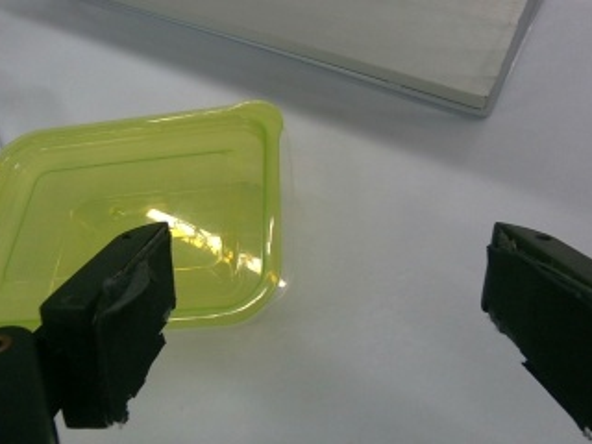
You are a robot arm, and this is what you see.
Which one is less deep in the scene, the spot at pixel (350, 167) or the spot at pixel (428, 287)?
[A] the spot at pixel (428, 287)
[B] the spot at pixel (350, 167)
A
Could you check which is nearer to the camera, the spot at pixel (134, 58) or the spot at pixel (457, 67)?
[A] the spot at pixel (134, 58)
[B] the spot at pixel (457, 67)
B
What depth does the camera see the spot at pixel (537, 167) at?
[A] 22.3 centimetres
[B] 45.9 centimetres
A
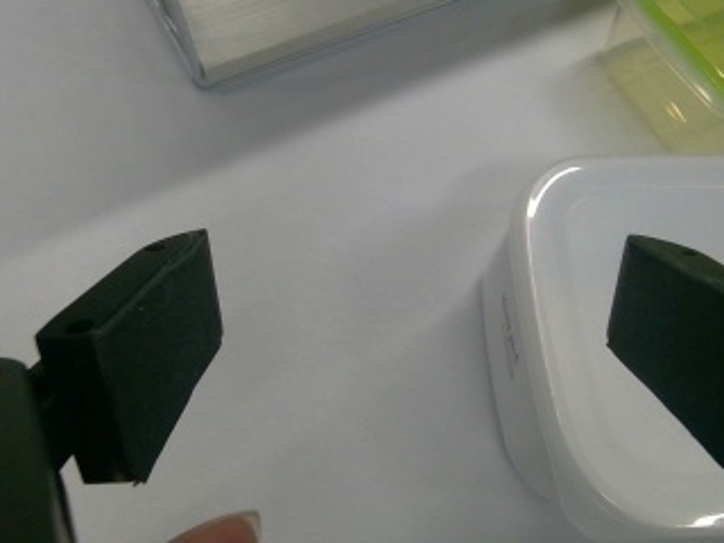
Which one is less deep in the scene, the spot at pixel (627, 195) or the spot at pixel (478, 460)?
[A] the spot at pixel (478, 460)
[B] the spot at pixel (627, 195)
B
Could you check which is nearer to the camera, the spot at pixel (575, 164) or the spot at pixel (351, 53)?
[A] the spot at pixel (575, 164)
[B] the spot at pixel (351, 53)
A
What depth does the camera see the spot at pixel (406, 105) at?
[A] 24.6 centimetres
[B] 53.7 centimetres
[C] 117.4 centimetres
[D] 256.6 centimetres
A
